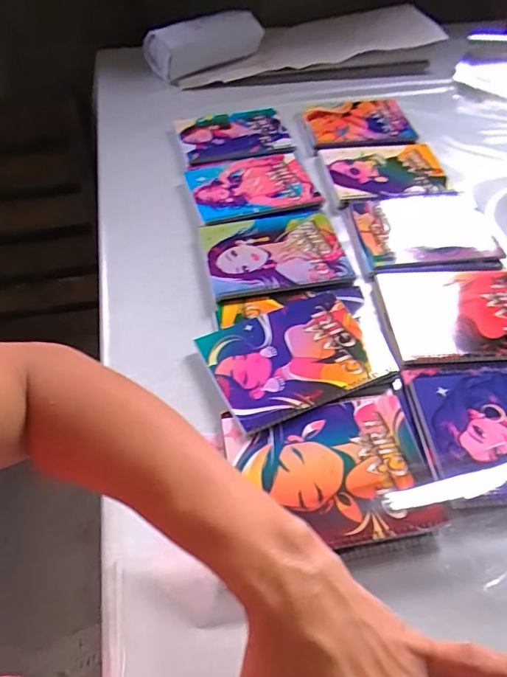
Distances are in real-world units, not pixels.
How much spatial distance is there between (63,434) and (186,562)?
241 mm

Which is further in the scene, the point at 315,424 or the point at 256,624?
the point at 315,424

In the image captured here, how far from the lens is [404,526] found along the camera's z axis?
1.476 ft

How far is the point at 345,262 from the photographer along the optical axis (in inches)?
26.17

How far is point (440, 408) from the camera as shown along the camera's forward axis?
1.738ft

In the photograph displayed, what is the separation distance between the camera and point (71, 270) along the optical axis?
4.791ft

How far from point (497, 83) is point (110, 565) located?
3.922ft

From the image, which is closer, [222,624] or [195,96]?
[222,624]

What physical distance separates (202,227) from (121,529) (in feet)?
1.362

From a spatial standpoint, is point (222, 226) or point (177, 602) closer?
point (177, 602)

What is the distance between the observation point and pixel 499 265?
2.213ft

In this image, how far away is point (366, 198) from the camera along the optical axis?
2.463 feet

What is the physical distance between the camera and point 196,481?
24.0 cm

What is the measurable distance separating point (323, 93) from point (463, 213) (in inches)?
15.05

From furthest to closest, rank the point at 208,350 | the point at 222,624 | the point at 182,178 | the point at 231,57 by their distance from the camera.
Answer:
the point at 231,57, the point at 182,178, the point at 208,350, the point at 222,624

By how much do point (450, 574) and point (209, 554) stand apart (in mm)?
318

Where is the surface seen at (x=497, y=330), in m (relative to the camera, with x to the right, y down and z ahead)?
(0.303, -0.010, 0.596)

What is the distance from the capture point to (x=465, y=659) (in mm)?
217

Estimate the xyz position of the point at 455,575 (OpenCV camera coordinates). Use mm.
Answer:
(187, 219, 444)

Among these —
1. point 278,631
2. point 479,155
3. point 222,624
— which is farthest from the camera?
point 479,155

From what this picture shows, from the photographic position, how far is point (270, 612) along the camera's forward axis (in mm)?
212

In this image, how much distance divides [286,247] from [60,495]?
0.962 meters

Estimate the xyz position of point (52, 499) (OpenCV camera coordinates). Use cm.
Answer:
(-52.4, 42.0, 125.1)
